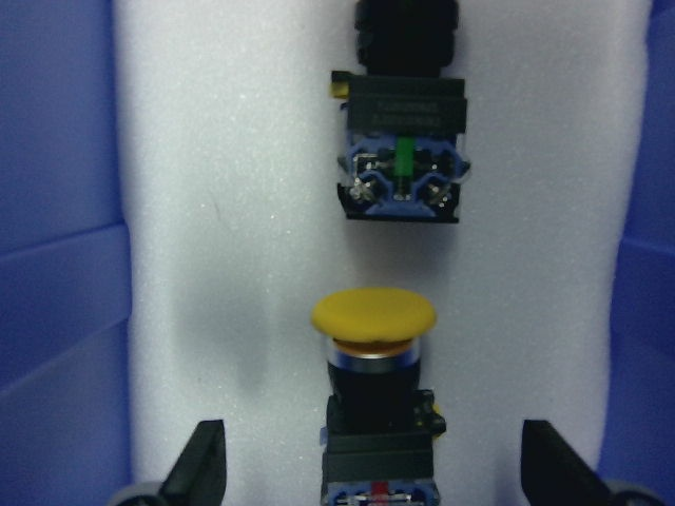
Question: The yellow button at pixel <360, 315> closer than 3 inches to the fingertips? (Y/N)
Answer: Y

